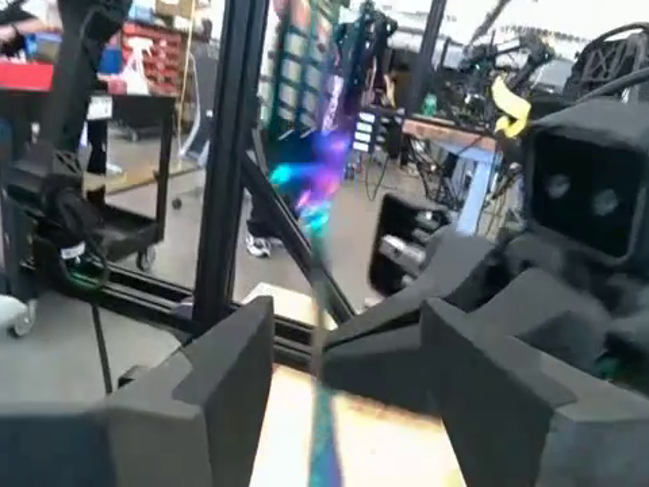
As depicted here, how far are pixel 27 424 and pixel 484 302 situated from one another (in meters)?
0.141

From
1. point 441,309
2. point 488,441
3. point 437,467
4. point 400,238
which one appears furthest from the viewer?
point 437,467

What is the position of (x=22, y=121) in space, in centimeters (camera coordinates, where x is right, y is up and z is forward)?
(-94.4, 38.2, 133.2)

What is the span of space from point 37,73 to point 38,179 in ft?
3.766

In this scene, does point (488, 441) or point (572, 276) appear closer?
point (488, 441)

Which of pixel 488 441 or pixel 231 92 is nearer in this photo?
pixel 488 441

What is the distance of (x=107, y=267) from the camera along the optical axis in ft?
2.056

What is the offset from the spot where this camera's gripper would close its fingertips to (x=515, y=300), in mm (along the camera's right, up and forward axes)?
(53, 0, 30)

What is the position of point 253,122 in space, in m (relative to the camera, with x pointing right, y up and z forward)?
(-0.077, 0.131, 0.474)

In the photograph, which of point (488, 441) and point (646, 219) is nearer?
point (488, 441)

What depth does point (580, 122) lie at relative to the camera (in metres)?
0.149

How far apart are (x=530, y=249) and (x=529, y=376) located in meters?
0.098

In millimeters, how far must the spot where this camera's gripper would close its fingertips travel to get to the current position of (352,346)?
25

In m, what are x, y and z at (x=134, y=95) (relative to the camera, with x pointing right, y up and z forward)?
(-0.779, 0.606, 1.771)

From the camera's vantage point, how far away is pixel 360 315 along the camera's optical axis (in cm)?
13.7

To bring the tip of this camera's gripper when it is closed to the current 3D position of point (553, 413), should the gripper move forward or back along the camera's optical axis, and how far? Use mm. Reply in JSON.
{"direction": "back", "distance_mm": 50}

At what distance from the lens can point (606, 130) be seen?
0.141 meters

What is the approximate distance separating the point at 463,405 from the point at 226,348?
0.046 meters

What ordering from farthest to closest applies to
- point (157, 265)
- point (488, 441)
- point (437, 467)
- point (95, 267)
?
point (157, 265) > point (95, 267) > point (437, 467) > point (488, 441)

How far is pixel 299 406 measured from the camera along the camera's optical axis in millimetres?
466

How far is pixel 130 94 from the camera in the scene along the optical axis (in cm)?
174.6

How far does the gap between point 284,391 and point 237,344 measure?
0.434 m

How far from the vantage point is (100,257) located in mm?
634

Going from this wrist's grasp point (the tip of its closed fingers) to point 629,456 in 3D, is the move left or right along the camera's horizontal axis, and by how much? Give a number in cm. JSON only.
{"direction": "right", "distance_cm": 2.6}

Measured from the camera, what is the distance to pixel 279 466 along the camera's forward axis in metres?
0.392

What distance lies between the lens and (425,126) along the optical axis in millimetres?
1887

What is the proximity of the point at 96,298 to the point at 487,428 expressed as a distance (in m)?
0.605
